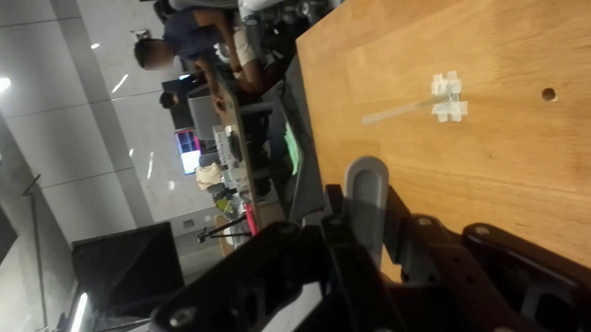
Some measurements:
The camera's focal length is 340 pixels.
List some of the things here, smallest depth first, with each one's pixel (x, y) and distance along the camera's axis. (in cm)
- white tape: [454, 109], 32.8 cm
- green cloth: [293, 150], 210.3 cm
- black tripod: [205, 234], 264.0 cm
- black monitor: [8, 236], 326.9 cm
- gray office chair: [206, 160], 348.8 cm

